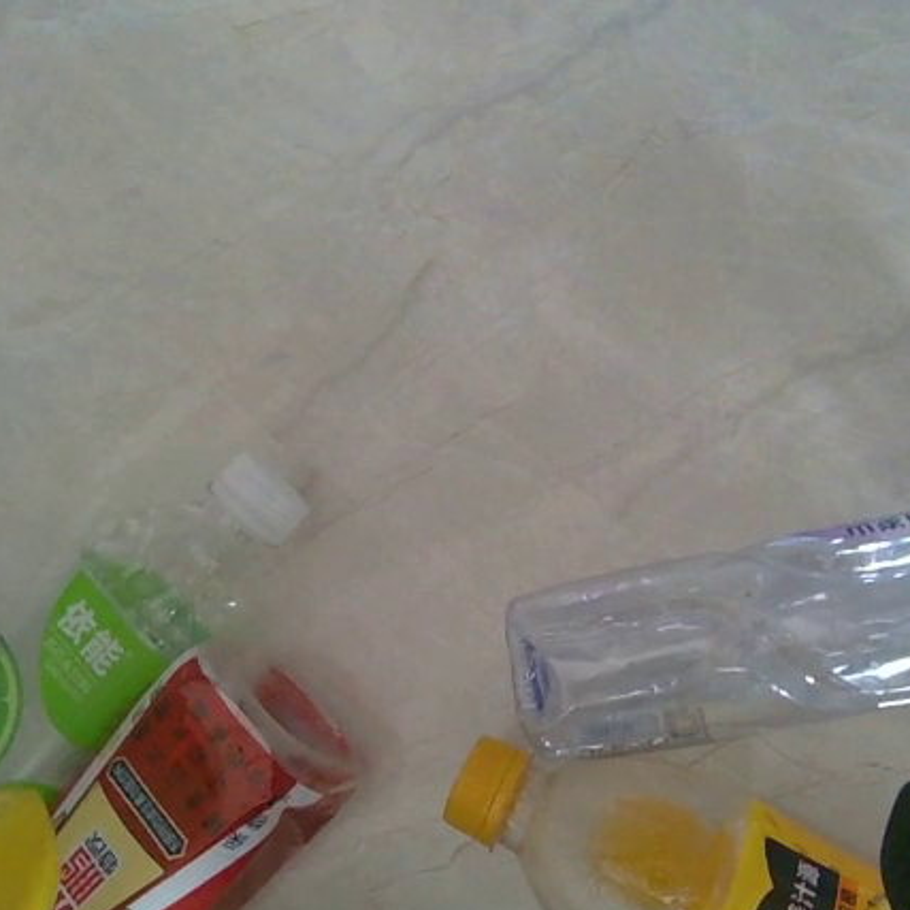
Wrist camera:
Question: Given a maximum fingertip travel of 40 centimeters, is the green-labelled bottle @ (86, 663) out of reach of the gripper?
Answer: no

Question: Which horizontal side of the red-labelled bottle @ (180, 819) does the robot's hand occupy in the photo?
Answer: right

Question: Is the claw left of the yellow-capped juice bottle @ (702, 898)?
Answer: yes

